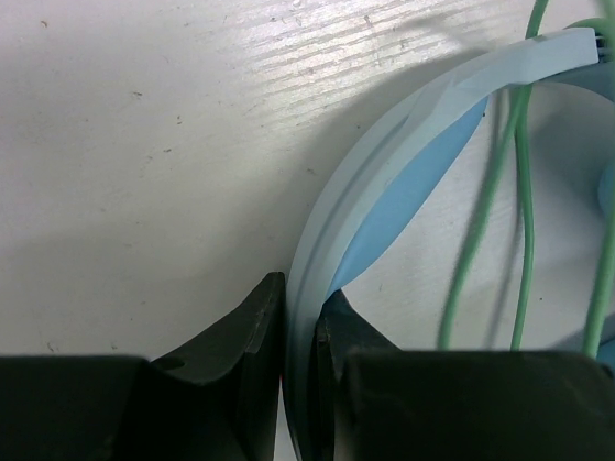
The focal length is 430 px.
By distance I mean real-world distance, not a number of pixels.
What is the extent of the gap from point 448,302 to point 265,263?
0.076 meters

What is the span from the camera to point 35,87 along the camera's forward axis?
0.396 feet

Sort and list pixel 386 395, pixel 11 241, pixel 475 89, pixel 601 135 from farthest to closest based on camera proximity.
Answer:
1. pixel 601 135
2. pixel 11 241
3. pixel 475 89
4. pixel 386 395

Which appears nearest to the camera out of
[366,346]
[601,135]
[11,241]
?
[366,346]

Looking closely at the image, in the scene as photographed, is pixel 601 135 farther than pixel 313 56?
Yes

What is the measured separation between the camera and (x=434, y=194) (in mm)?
155

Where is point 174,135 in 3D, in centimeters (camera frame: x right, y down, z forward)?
(-4.1, -2.9, 13.2)

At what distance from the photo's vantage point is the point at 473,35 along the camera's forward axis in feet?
0.463

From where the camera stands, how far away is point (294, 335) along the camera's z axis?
0.110m

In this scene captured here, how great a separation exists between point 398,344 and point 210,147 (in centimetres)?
10.5

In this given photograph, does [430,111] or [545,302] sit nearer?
[430,111]

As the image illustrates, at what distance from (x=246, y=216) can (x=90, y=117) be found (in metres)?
0.055

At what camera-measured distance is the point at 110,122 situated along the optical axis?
127 millimetres

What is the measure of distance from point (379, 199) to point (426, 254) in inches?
2.44

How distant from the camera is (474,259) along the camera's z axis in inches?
6.57

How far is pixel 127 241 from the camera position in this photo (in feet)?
0.453

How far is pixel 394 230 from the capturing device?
4.68 inches

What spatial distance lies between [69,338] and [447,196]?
0.140 meters

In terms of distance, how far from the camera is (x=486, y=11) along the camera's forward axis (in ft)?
0.458

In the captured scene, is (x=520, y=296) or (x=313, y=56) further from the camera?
(x=520, y=296)

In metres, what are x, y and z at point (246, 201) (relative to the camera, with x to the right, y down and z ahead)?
(-0.020, -0.010, 0.142)

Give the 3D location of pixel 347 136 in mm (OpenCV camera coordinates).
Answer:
(13, -31, 143)
